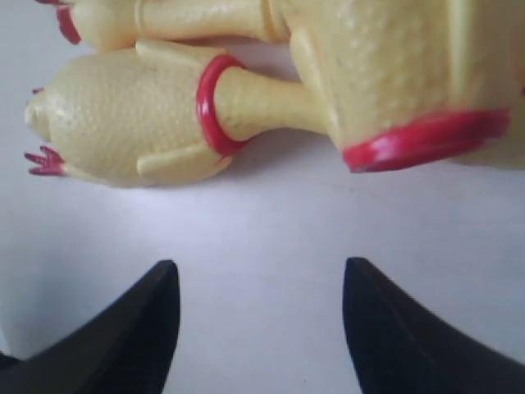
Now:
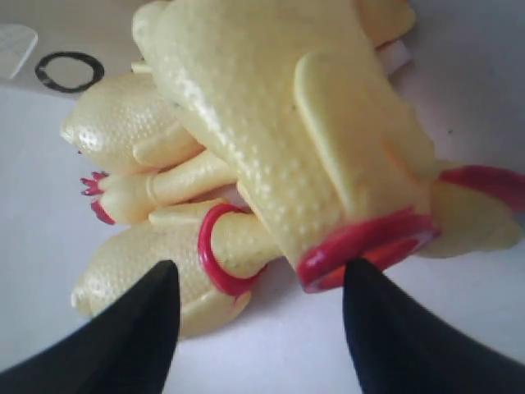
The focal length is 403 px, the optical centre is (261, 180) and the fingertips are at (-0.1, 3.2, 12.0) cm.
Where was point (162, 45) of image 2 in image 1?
out of view
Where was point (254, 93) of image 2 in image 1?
out of view
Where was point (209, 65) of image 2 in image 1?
out of view
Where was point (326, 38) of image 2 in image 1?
out of view
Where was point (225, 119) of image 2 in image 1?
out of view
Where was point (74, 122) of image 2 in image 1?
out of view
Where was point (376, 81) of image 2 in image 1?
out of view
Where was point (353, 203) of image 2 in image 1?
[464, 88]
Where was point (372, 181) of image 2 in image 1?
[491, 69]
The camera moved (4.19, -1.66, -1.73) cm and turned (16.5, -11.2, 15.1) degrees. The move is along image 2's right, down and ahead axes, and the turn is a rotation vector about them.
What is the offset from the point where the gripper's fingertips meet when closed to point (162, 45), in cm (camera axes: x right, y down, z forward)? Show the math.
In image 1: out of view, so can't triangulate
Estimated depth ≈ 14.6 cm
Right of the camera = (x − centre x) × depth ÷ focal length = (162 − 261) × 14.6 ÷ 403 = -3.6 cm
Down from the camera = (y − centre y) × depth ÷ focal length = (45 − 180) × 14.6 ÷ 403 = -4.9 cm
From the fingertips = (right, down, depth) − fingertips = (-3.6, -4.9, 14.6) − (-0.1, 3.2, 12.0) = (-3.5, -8.1, 2.6) cm
Between the fingers? no
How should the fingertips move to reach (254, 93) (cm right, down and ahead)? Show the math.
In image 1: out of view, so can't triangulate
Estimated depth ≈ 12.6 cm
Right of the camera = (x − centre x) × depth ÷ focal length = (254 − 261) × 12.6 ÷ 403 = -0.2 cm
Down from the camera = (y − centre y) × depth ÷ focal length = (93 − 180) × 12.6 ÷ 403 = -2.7 cm
From the fingertips = (right, down, depth) − fingertips = (-0.2, -2.7, 12.6) − (-0.1, 3.2, 12.0) = (-0.1, -5.9, 0.6) cm
Between the fingers? no
